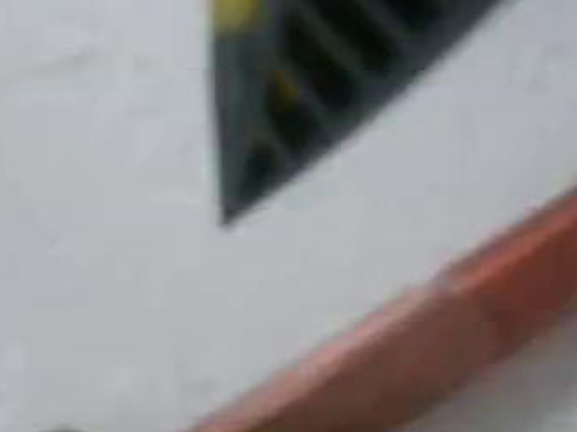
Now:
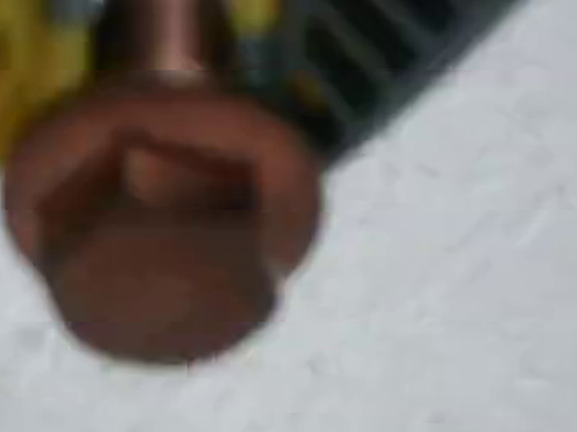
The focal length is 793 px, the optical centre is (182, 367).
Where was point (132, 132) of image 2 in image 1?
moved
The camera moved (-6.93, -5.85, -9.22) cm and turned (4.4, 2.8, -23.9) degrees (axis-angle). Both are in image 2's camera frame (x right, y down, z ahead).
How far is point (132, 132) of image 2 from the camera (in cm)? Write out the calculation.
Same point in image 1: it moved, so can't triangulate
Depth ≈ 7.7 cm
